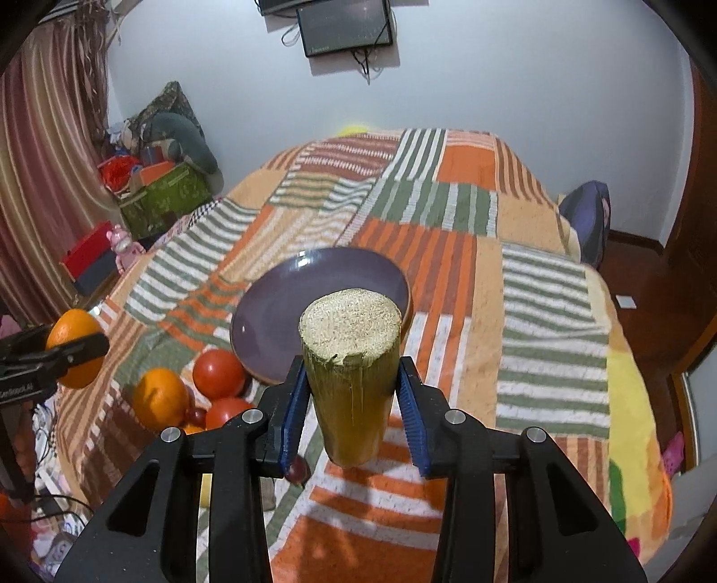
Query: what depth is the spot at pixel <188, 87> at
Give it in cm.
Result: 105.2cm
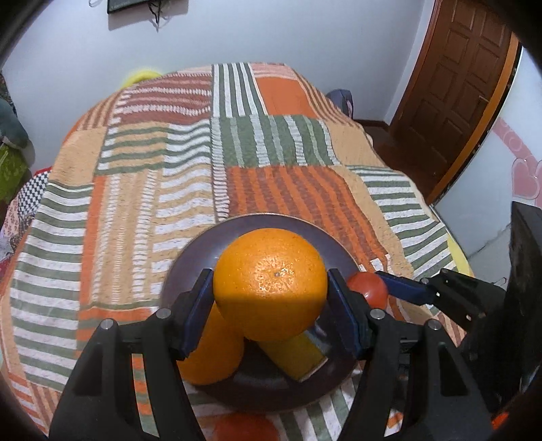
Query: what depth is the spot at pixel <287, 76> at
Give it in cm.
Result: 45.4cm
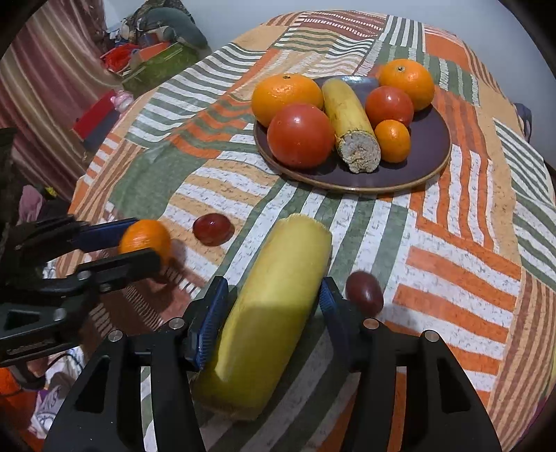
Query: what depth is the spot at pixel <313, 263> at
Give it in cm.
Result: 10.3cm
